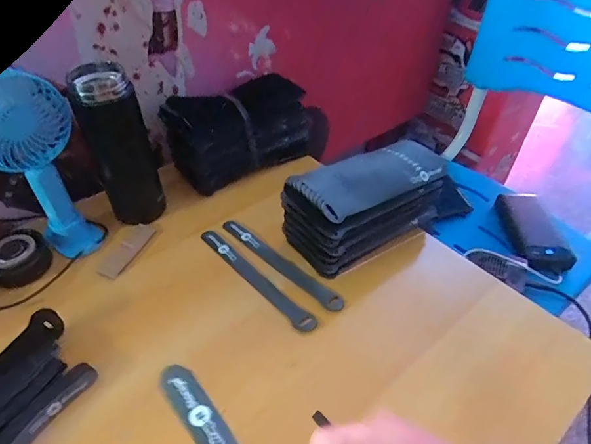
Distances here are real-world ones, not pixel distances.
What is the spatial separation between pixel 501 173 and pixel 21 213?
155.3 cm

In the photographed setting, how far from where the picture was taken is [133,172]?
0.561m

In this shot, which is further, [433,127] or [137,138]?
[433,127]

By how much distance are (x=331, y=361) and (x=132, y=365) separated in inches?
8.01

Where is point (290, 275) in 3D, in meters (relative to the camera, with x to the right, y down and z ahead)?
(-0.006, 0.065, 0.507)

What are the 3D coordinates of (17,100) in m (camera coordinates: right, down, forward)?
(-0.306, -0.134, 0.456)

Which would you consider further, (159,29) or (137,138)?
(159,29)

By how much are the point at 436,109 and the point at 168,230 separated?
3.294 feet

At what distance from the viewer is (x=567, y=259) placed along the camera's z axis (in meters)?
0.687

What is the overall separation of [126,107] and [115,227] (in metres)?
0.169

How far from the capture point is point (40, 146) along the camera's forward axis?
48.9 centimetres

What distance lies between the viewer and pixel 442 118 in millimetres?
1279

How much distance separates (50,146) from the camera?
19.58 inches

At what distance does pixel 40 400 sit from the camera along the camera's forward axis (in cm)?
38.4

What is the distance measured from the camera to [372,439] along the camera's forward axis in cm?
21.3

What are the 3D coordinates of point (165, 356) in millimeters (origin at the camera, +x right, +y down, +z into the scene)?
(-134, 139, 429)

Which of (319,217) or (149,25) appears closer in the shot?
(319,217)

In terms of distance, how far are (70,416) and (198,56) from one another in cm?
54.6

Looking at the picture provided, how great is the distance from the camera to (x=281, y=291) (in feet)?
1.611

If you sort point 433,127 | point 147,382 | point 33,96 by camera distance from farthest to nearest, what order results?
point 433,127 > point 33,96 > point 147,382

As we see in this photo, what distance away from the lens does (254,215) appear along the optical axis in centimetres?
59.1

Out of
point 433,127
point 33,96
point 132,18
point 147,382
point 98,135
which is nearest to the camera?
point 147,382

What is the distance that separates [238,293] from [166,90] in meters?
0.369
